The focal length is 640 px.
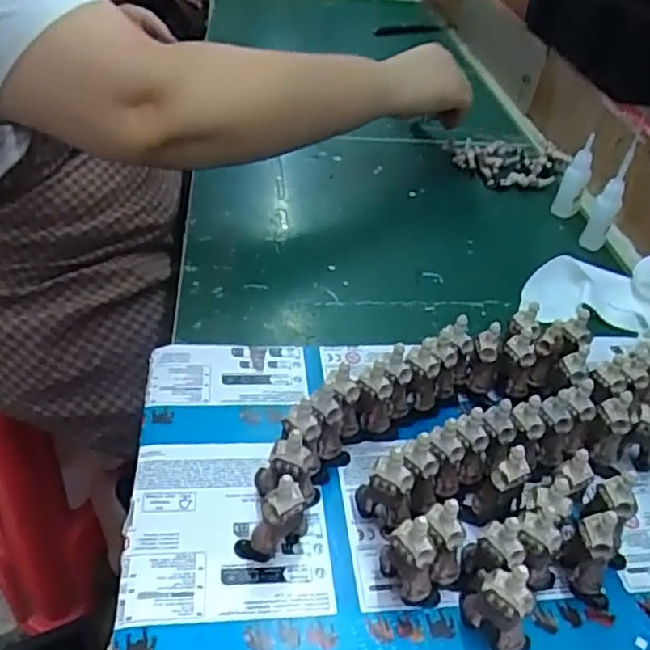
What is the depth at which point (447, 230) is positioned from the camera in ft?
2.026

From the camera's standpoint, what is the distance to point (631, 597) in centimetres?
34.6

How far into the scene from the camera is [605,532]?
1.046 ft

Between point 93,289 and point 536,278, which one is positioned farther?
point 93,289

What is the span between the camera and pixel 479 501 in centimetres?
36.3

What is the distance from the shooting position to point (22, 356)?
65.5 cm

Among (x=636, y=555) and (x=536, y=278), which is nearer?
(x=636, y=555)

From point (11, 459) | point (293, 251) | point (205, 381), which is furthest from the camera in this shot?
point (11, 459)

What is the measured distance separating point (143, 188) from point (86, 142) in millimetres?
237

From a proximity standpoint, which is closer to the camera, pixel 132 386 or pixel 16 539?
pixel 132 386

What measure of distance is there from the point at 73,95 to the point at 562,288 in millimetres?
415

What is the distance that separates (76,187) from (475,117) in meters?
0.539

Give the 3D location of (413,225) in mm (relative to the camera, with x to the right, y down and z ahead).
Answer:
(87, -97, 631)

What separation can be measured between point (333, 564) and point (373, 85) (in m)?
0.414

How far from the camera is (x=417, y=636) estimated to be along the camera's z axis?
0.321 meters

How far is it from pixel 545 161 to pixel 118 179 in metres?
0.476

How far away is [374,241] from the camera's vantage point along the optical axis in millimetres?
612

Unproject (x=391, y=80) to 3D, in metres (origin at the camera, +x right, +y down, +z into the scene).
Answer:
(0.061, -0.222, 0.585)

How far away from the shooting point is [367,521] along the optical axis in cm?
36.6

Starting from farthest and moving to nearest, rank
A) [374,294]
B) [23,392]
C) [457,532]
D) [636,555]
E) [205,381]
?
1. [23,392]
2. [374,294]
3. [205,381]
4. [636,555]
5. [457,532]

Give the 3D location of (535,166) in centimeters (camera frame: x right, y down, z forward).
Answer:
(22.8, -17.2, 69.6)

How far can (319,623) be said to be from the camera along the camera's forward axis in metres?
0.321

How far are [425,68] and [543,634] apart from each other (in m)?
0.486
